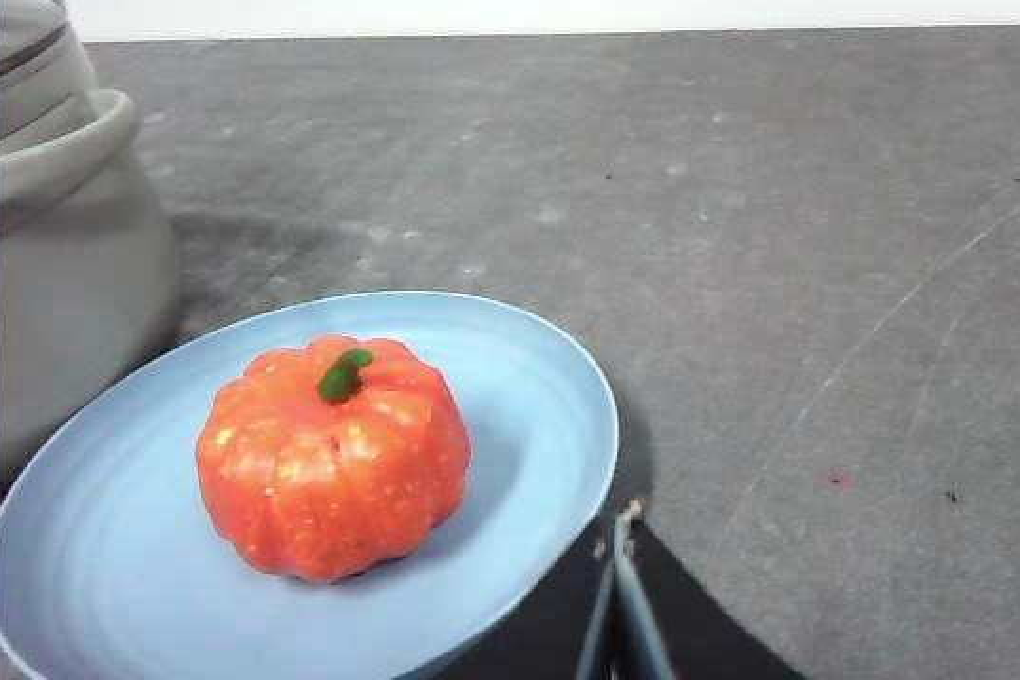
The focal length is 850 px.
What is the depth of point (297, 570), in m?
0.252
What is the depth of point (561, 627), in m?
0.093
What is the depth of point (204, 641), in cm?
25.6
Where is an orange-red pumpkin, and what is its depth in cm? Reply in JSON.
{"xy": [333, 456], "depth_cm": 24.1}
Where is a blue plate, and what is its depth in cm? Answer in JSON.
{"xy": [107, 565], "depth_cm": 27.9}
